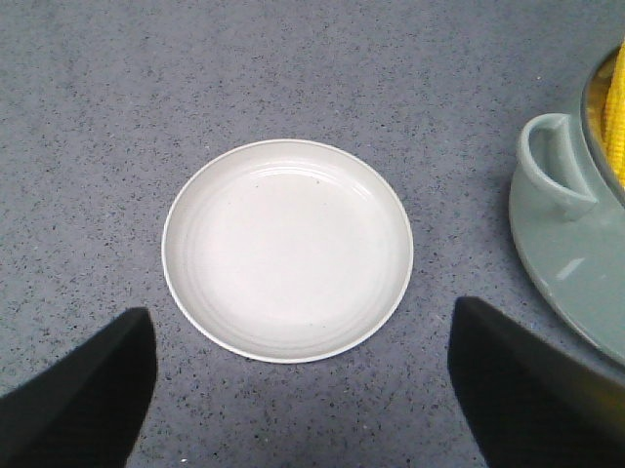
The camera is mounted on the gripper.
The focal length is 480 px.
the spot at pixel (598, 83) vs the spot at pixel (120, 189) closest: The spot at pixel (598, 83).
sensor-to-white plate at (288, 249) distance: 39.7 cm.
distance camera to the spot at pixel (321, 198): 42.3 cm.
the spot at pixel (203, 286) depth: 37.4 cm.
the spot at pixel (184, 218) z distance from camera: 39.3 cm.
